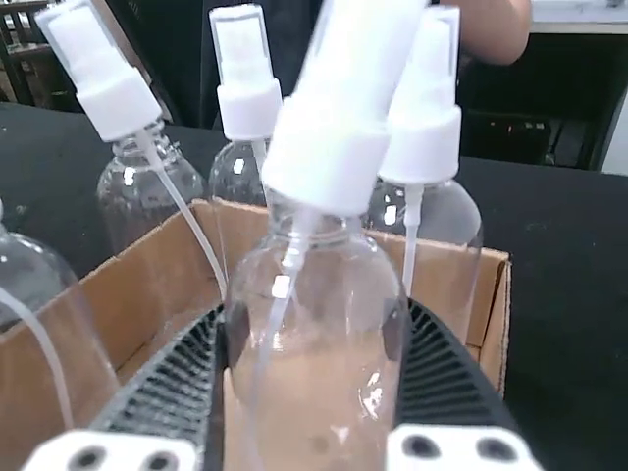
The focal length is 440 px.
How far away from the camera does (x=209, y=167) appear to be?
1.347 ft

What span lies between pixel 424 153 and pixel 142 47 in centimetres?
64.5

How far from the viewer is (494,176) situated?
344 millimetres

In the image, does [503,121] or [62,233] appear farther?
[503,121]

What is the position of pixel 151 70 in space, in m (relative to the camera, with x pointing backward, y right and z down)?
(-0.667, -0.233, -0.240)

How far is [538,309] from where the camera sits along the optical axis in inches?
8.70

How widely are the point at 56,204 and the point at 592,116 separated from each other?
1.754 metres

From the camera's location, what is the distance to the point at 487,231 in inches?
11.14

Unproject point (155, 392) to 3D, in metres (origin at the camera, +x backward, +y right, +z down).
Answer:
(-0.091, -0.031, 0.033)

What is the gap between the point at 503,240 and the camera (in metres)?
0.273

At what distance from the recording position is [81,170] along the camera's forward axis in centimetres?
42.5

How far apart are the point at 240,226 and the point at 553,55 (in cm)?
168.6

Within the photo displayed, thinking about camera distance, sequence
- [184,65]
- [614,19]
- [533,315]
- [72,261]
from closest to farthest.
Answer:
[533,315], [72,261], [184,65], [614,19]

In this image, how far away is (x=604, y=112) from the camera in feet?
5.108

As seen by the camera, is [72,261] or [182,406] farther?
[72,261]

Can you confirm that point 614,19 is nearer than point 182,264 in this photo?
No

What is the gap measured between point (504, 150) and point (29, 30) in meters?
2.322

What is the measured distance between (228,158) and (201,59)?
1.507ft

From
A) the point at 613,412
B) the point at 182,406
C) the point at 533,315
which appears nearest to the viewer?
the point at 182,406

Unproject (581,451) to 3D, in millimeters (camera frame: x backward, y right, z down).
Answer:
(-160, 99, 80)

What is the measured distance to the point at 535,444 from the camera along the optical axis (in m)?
0.164

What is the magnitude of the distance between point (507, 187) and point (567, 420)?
0.193 m

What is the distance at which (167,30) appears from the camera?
596 millimetres
